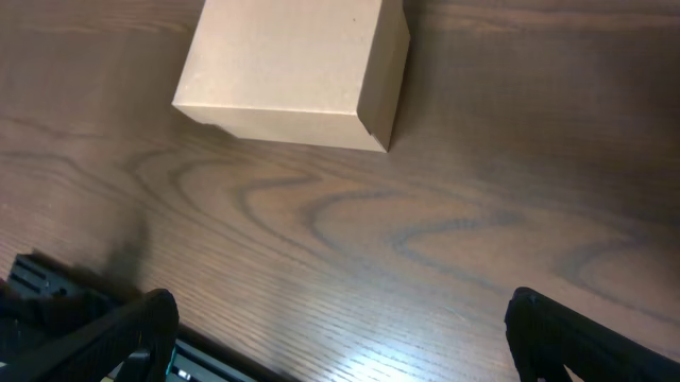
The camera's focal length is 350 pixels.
In the comparison between the spot at column 548, row 93 and the spot at column 84, row 283, the closer to the camera is the spot at column 548, row 93.
The distance from the camera to the spot at column 558, row 330 is 73 millimetres.
Comparing the spot at column 253, row 233 and the spot at column 598, row 288, the smaller distance from the camera belongs to the spot at column 598, row 288.
Of the pair the spot at column 64, row 232 and the spot at column 661, row 99, the one farther out is the spot at column 64, row 232.
The distance separating the spot at column 84, row 283 and the spot at column 598, row 288 is roughly 592 millimetres.
